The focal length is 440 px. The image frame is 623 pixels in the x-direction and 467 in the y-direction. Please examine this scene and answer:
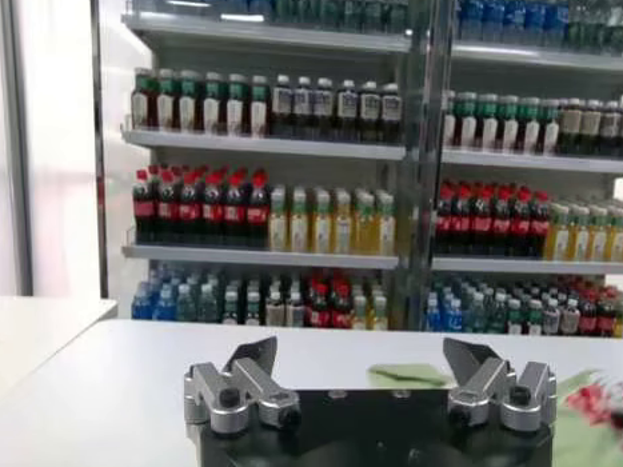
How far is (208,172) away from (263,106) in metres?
0.395

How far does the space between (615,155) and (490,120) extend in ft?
1.603

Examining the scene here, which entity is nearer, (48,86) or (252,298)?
(252,298)

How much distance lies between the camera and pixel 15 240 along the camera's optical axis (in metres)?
2.058

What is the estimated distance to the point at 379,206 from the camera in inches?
57.92

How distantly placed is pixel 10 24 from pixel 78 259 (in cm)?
102.2

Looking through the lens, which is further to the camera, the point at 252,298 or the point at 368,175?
the point at 368,175

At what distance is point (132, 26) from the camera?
1.392 meters

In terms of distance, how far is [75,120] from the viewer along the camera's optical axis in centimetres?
200.8

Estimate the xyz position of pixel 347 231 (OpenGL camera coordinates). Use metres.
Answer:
(0.120, 0.006, -1.448)

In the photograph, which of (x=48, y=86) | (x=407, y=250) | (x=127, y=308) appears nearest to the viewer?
(x=407, y=250)

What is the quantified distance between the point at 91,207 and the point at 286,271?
40.67 inches

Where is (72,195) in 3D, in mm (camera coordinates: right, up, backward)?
(-1093, 173, -2071)

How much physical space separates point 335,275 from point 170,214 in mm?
613

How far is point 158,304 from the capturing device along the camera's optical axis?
4.762 ft

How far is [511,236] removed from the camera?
1.480 m

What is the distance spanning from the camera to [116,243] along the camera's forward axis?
151.4 centimetres

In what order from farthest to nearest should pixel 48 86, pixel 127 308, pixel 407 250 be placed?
1. pixel 48 86
2. pixel 127 308
3. pixel 407 250

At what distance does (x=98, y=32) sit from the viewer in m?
1.257

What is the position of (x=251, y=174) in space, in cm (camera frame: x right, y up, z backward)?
(-22.8, 22.7, -171.2)

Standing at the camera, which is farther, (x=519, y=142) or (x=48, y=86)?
(x=48, y=86)

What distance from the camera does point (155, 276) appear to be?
164.4 cm

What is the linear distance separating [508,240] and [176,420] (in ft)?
4.423
